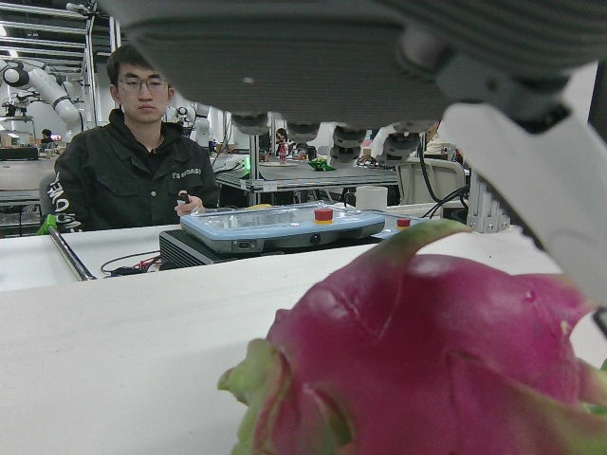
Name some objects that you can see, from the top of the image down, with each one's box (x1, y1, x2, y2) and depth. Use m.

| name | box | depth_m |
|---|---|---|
| gray plastic chair | [39, 171, 56, 220] | 1.276 |
| pink dragon fruit | [219, 221, 607, 455] | 0.134 |

